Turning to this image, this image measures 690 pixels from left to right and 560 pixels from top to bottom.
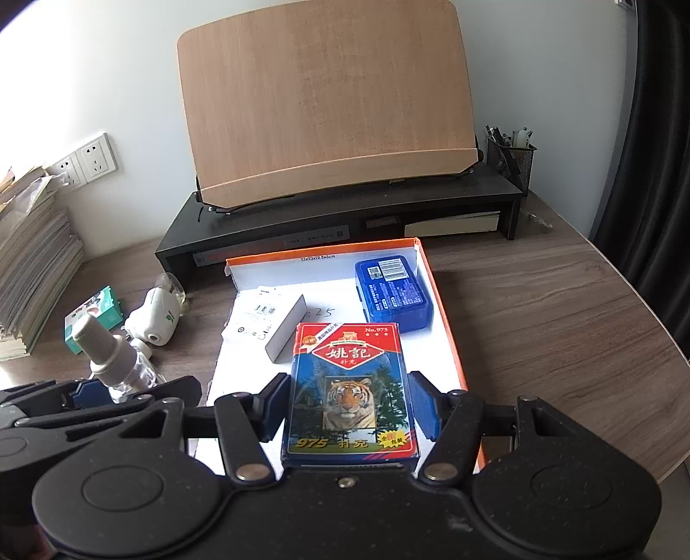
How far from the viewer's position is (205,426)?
0.09 meters

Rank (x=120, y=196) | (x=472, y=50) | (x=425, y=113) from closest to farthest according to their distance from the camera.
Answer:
(x=425, y=113) → (x=472, y=50) → (x=120, y=196)

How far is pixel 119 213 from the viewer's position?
0.52 meters

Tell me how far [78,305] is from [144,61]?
44.8 centimetres

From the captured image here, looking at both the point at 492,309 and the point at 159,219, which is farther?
the point at 159,219

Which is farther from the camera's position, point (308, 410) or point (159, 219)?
point (159, 219)

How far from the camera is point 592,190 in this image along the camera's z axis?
0.61 meters

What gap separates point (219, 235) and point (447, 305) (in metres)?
0.28

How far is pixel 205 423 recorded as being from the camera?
8.6 centimetres

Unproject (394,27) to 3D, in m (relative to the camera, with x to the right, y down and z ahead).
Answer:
(0.063, -0.363, 0.307)

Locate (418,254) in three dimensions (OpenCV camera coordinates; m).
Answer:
(0.079, -0.052, 0.348)

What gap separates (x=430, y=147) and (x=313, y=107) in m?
0.17

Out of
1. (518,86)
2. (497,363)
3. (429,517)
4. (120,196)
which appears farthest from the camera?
(120,196)

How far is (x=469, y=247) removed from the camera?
415 mm

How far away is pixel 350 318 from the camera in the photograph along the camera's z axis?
0.34m

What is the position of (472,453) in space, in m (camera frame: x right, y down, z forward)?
(0.028, 0.034, 0.062)

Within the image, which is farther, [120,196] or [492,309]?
[120,196]

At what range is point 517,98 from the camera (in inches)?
18.19

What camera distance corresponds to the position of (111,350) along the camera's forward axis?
5.09 inches

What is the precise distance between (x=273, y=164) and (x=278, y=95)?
0.312 ft

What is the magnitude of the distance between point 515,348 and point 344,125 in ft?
1.10

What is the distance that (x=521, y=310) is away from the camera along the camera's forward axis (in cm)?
32.2

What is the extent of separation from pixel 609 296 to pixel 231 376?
463 mm
